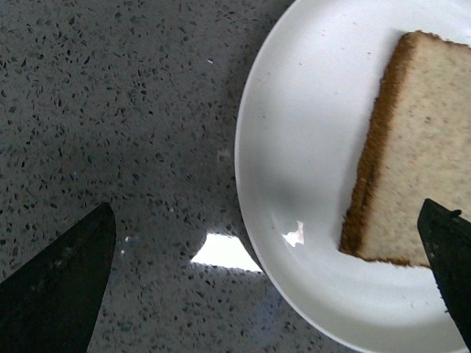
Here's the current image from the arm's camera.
Prompt: Would panning the wrist camera slightly right bring the plate at (317, 69) nearer the image centre?
Response: Yes

Prompt: After a vertical flip (top swapped with bottom), which half of the image would the part of the plate at (317, 69) be in, left or right?
Response: Right

